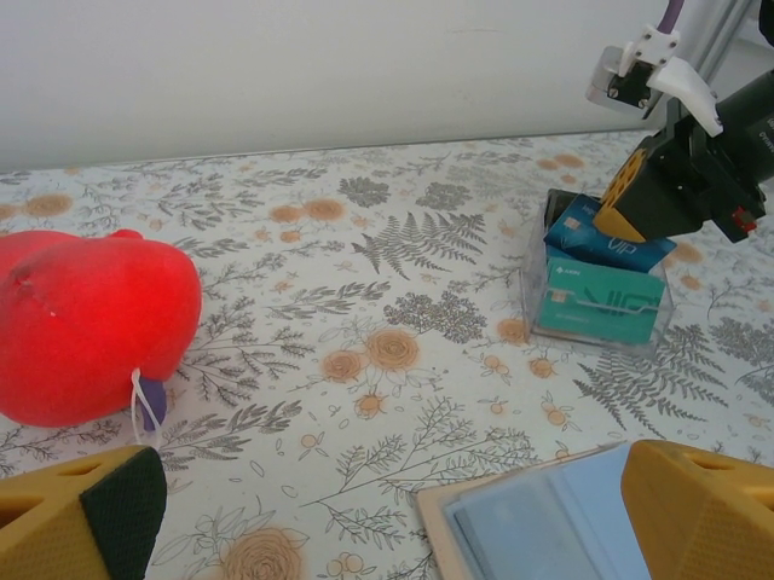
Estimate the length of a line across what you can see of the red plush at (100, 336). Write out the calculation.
Physical size ~ 10.3 cm
Opposite edges: (100, 238), (100, 417)
Size in the image = 417 - 238 = 179 px
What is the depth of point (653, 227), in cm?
32.9
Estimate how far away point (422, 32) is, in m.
0.600
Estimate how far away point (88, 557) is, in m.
0.073
